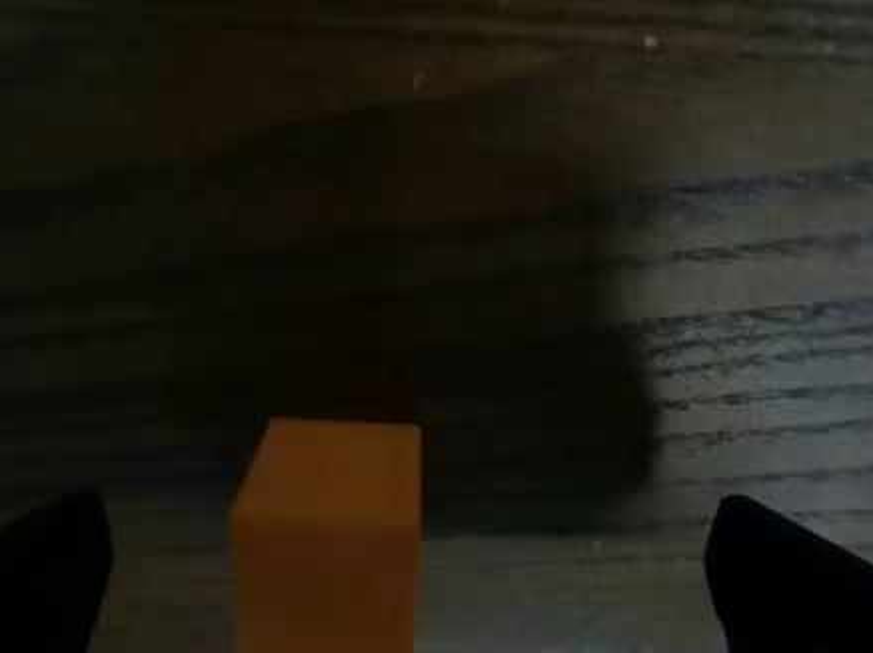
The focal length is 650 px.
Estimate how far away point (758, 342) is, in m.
0.103
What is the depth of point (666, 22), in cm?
9.0
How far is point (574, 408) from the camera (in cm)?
10.8
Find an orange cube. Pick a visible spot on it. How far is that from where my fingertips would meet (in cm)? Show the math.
Where the fingertips would meet: pixel (400, 534), depth ≈ 9.6 cm
Orange cube: pixel (326, 514), depth ≈ 8.6 cm
Forward = object depth - fingertip depth = 8.6 - 9.6 = -1.0 cm
Right of the fingertips ≈ -1.0 cm
Down from the fingertips ≈ -0.7 cm
Straight-line distance = √(forward² + right² + down²) = √((-1.0)² + (-1.0)² + (-0.7)²) = 1.6 cm
